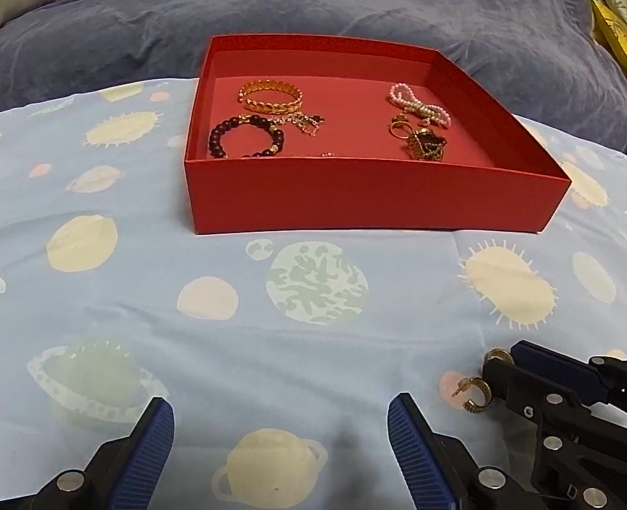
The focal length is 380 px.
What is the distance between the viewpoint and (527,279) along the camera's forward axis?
0.218 meters

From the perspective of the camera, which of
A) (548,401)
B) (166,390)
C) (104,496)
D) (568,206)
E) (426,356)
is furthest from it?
(568,206)

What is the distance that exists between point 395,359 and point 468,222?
0.112m

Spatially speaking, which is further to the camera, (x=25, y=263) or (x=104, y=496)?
(x=25, y=263)

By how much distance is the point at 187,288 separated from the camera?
18.2 centimetres

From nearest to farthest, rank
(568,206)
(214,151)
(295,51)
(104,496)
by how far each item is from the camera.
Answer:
1. (104,496)
2. (214,151)
3. (568,206)
4. (295,51)

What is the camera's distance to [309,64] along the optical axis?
368 mm

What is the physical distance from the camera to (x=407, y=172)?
196 mm

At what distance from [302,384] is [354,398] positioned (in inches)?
0.91

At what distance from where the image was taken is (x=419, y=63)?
0.379 metres

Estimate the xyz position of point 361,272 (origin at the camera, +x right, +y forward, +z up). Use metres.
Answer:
(0.026, 0.203, -0.009)

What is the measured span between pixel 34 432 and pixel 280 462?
10.9cm

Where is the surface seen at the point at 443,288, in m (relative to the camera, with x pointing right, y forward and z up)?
(0.072, 0.203, -0.017)

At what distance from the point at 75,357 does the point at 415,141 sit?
26.6 cm

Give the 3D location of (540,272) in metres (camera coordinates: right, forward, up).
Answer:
(0.152, 0.225, -0.007)

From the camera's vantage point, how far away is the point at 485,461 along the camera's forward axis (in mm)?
139

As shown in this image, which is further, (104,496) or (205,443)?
(205,443)

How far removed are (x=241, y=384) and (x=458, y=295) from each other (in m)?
0.126

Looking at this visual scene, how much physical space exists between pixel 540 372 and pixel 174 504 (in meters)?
0.171

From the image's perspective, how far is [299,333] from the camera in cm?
17.3

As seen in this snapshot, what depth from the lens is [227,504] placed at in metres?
0.117

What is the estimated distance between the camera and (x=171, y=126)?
28.8 cm

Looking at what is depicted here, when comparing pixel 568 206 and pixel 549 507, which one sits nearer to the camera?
pixel 549 507
